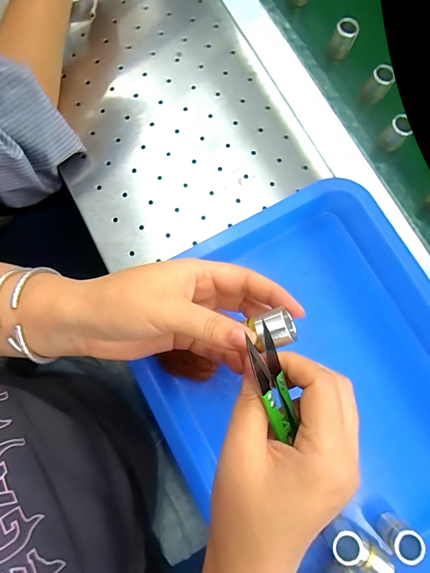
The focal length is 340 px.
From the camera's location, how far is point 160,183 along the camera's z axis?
1.125ft

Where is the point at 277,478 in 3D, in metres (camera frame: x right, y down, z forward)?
(0.030, 0.090, 0.158)

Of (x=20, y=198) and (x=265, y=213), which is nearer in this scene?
(x=265, y=213)

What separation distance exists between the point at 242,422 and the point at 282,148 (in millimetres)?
283

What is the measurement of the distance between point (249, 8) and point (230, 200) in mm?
239

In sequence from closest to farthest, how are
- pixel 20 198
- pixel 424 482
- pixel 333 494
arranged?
pixel 333 494 → pixel 424 482 → pixel 20 198

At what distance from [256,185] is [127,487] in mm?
316

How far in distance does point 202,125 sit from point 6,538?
0.363 meters

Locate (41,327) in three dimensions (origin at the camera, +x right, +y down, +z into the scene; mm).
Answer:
(-108, 26, 209)

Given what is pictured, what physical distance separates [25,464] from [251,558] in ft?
0.485

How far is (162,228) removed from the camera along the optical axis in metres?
0.337

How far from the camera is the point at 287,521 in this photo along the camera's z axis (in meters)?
0.152

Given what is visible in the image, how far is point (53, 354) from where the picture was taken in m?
0.228

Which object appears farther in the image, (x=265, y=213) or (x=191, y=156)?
(x=191, y=156)

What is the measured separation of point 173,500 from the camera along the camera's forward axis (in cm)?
43.3

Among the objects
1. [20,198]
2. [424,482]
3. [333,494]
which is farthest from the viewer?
[20,198]

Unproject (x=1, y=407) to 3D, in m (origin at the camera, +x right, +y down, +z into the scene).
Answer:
(-0.138, 0.078, 0.217)

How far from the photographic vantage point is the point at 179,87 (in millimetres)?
360

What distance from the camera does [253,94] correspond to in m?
0.362

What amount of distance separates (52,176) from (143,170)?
0.308ft

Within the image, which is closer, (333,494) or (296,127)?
(333,494)

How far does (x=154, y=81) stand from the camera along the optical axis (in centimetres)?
36.0

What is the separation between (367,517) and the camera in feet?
0.963
